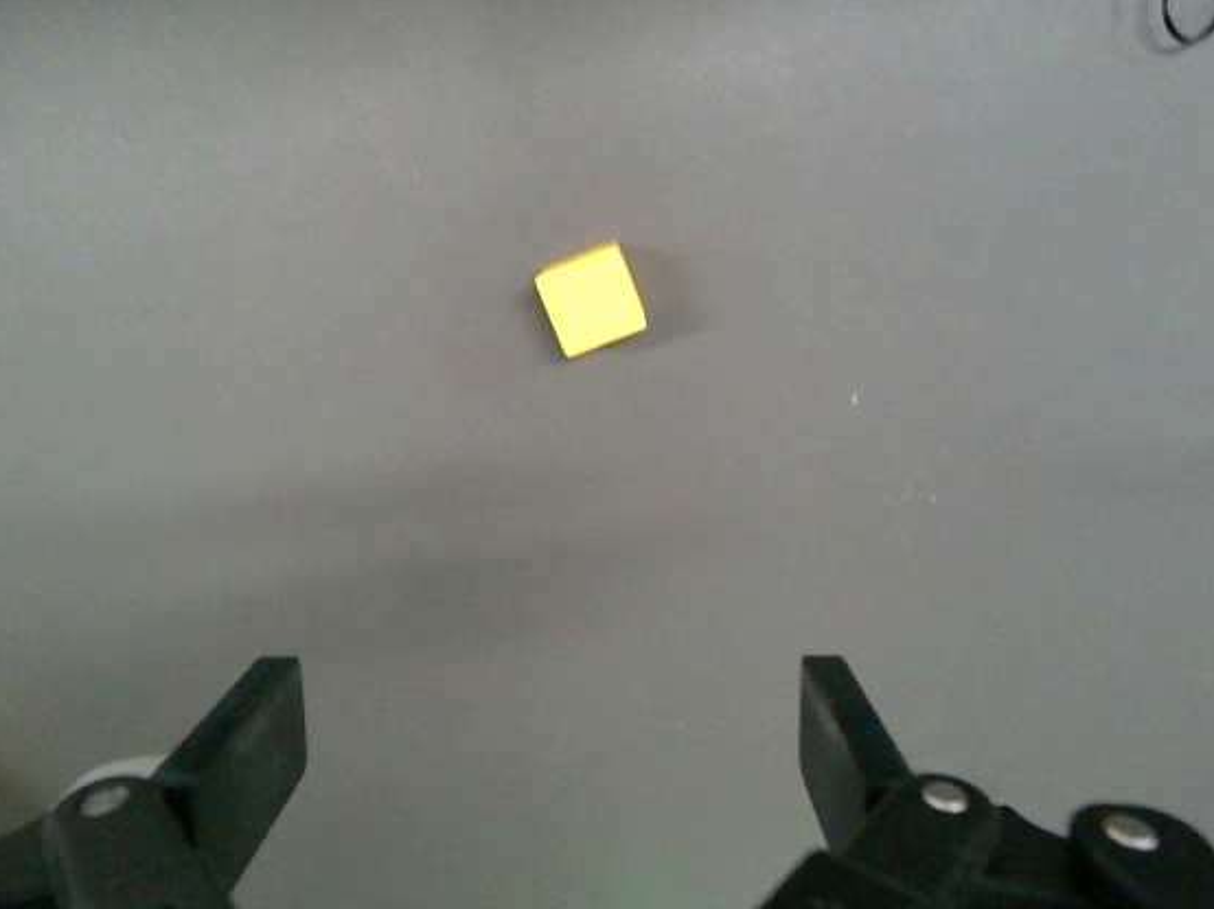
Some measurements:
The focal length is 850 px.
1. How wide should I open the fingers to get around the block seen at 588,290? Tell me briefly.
roughly 5.3 centimetres
